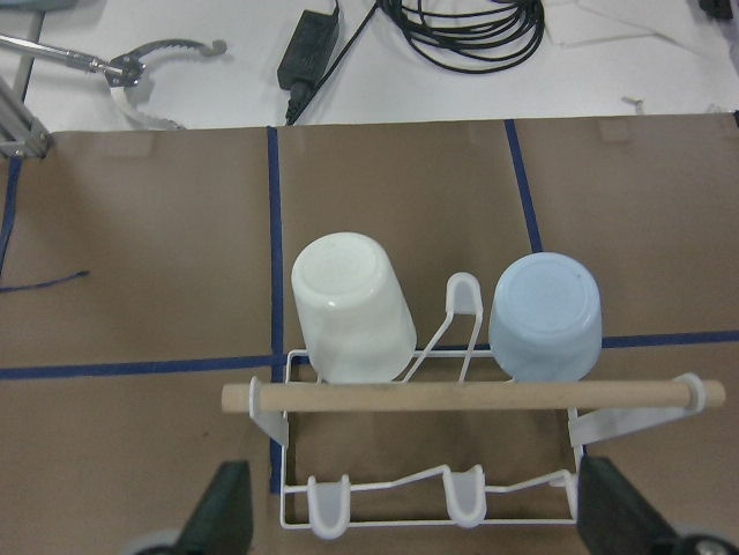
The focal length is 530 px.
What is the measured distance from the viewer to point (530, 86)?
2.135 feet

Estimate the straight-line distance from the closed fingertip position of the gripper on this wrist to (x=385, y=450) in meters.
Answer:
0.266

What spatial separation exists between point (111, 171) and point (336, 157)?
0.695 feet

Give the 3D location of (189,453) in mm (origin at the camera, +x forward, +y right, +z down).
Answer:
(412, -143, 138)

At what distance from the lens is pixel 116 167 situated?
50.4 cm

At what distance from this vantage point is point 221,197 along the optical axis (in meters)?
0.495

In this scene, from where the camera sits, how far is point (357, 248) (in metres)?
0.320

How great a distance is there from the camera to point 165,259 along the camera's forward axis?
1.544 feet

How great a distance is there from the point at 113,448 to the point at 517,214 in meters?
0.395

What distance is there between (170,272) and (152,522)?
199 mm

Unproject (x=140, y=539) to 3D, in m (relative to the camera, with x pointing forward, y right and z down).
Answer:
(0.389, -0.172, 0.194)

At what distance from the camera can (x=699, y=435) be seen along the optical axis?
42.8 cm

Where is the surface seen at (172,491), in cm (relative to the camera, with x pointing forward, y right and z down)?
(40.1, -15.3, 16.4)

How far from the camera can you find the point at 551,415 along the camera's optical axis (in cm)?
42.9

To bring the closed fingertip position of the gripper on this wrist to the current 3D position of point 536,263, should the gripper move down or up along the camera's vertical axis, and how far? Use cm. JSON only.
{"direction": "up", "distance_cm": 6.7}

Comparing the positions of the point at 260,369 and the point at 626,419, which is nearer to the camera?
the point at 626,419

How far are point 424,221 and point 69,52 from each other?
18.32 inches

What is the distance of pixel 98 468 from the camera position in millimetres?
405

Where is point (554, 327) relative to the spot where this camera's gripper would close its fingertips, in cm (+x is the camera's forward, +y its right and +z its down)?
(14.4, 9.1, -3.0)

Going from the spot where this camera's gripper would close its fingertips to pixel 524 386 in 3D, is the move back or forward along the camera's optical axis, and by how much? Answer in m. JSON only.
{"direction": "forward", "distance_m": 0.104}

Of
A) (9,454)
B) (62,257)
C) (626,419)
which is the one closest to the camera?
(626,419)

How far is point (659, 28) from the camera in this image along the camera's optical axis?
69.2 cm

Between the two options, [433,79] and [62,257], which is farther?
[433,79]

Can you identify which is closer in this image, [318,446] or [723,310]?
[318,446]

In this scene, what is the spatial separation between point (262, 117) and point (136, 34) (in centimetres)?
20.7

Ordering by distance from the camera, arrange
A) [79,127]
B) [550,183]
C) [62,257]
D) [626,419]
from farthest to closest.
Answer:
[79,127] → [550,183] → [62,257] → [626,419]

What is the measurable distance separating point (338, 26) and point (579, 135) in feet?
1.060
